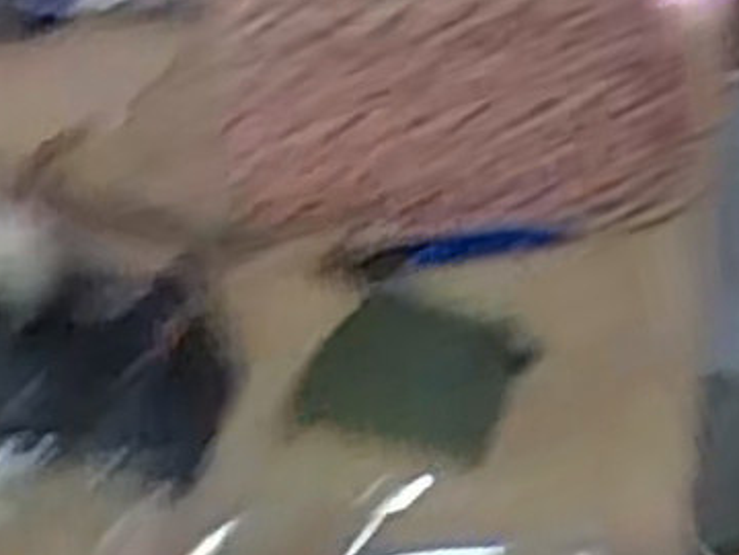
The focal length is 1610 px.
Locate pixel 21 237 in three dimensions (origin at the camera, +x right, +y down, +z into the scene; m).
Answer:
(-0.162, -0.019, 0.753)

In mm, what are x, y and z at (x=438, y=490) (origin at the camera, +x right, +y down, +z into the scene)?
(32, 100, 761)

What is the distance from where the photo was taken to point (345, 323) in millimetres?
807

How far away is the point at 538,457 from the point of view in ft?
2.526

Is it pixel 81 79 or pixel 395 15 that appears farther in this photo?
pixel 81 79

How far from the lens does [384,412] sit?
0.782m

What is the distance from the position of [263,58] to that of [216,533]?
223mm

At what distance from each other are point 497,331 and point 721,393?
11.5 cm

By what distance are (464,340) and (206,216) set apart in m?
0.159

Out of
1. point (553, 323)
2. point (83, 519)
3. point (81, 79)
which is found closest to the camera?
point (83, 519)

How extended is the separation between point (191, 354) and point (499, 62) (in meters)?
0.200

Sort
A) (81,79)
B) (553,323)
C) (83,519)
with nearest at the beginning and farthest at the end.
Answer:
(83,519)
(553,323)
(81,79)

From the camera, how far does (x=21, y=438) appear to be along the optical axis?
2.365 feet

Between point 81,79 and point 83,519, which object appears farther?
point 81,79

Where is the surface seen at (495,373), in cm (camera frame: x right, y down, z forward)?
(6.3, 4.7, 79.9)

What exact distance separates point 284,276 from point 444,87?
140mm

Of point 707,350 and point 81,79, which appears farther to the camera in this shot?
point 81,79

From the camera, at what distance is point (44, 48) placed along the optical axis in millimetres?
1033

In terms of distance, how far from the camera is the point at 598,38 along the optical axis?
77.4cm

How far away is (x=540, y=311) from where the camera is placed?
820 millimetres

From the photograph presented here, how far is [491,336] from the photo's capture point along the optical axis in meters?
0.810

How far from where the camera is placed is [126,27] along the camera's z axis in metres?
1.024

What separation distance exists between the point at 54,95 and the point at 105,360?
363 millimetres
